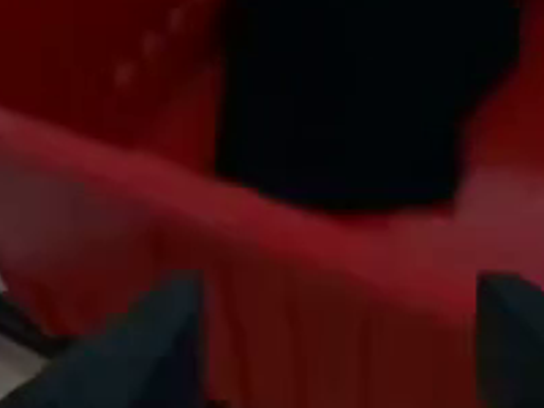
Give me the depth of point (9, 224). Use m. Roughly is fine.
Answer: 0.41 m
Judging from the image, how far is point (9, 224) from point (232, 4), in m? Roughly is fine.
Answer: 0.27 m
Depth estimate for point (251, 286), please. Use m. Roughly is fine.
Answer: 0.34 m
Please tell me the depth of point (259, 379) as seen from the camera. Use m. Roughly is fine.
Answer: 0.40 m
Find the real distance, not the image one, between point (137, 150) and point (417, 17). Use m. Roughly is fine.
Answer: 0.21 m
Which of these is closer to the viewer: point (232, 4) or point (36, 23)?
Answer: point (36, 23)
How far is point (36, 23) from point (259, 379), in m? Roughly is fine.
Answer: 0.21 m
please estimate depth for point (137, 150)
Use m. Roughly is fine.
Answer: 0.57 m
